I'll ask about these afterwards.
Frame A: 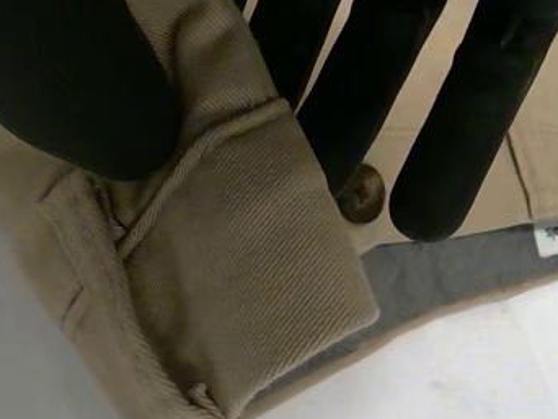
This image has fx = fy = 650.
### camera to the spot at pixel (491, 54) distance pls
About 126 millimeters from the camera.

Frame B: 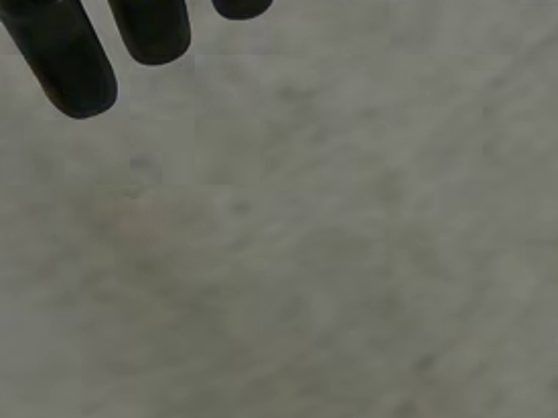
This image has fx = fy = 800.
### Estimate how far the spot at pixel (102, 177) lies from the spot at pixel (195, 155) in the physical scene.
approx 70 millimeters

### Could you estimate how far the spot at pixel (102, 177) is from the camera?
That's 613 millimeters.

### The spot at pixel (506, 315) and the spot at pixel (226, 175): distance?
I'd say 249 millimeters.

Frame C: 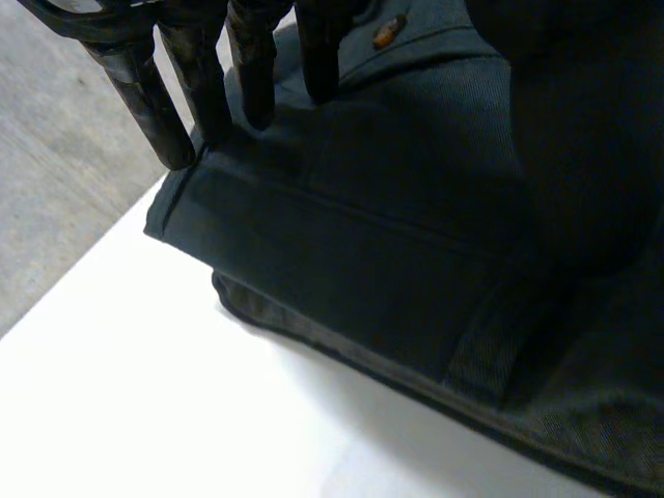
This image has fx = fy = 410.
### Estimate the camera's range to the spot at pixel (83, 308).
Looks like 380 millimeters.

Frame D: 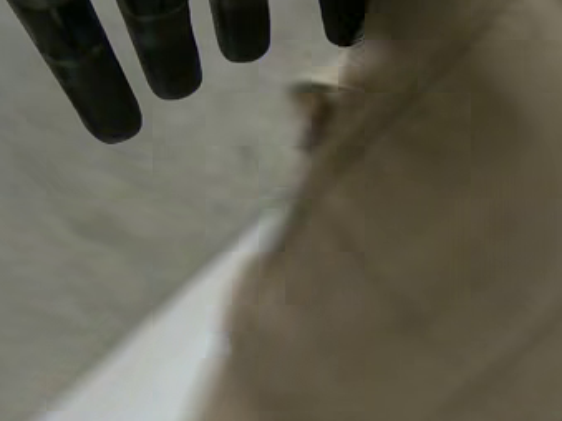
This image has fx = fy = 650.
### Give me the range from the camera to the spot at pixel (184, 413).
Around 428 millimeters.

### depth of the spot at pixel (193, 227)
738 millimeters or so.

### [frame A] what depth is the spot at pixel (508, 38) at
Roughly 125 millimeters.

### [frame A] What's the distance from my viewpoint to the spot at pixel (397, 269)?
Looks like 217 millimeters.

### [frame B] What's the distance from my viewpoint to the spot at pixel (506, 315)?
The spot at pixel (506, 315) sits about 627 millimeters away.

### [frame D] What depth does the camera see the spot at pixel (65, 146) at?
Somewhere near 688 millimeters.

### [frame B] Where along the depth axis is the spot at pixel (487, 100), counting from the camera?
It's 688 millimeters away.

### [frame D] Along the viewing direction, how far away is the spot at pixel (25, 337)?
The depth is 655 millimeters.

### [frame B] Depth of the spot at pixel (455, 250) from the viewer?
It's 639 millimeters away.

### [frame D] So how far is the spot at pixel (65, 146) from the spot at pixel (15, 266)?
The distance is about 127 millimeters.

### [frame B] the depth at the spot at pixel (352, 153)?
Approximately 651 millimeters.

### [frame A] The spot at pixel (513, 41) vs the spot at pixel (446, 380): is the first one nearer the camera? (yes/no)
yes

